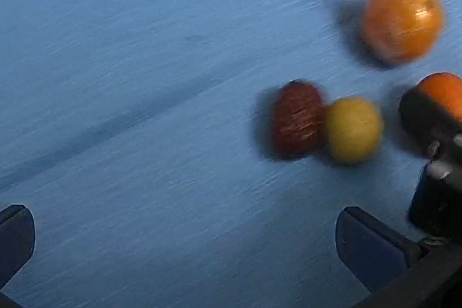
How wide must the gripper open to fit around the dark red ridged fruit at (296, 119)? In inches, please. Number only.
0.9

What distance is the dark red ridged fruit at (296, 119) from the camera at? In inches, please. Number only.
7.0

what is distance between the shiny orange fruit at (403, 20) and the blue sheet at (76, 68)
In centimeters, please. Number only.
14.2

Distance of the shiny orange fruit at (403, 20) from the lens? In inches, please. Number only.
7.4

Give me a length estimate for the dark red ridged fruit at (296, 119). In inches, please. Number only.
1.3

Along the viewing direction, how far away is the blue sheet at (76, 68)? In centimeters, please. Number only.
18.4

